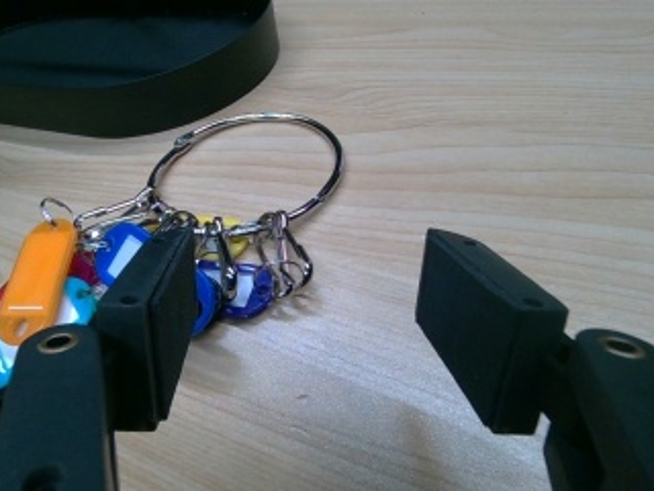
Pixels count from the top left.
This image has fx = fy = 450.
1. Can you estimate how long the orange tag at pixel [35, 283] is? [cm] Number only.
4.6
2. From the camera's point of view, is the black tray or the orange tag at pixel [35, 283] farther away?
black tray
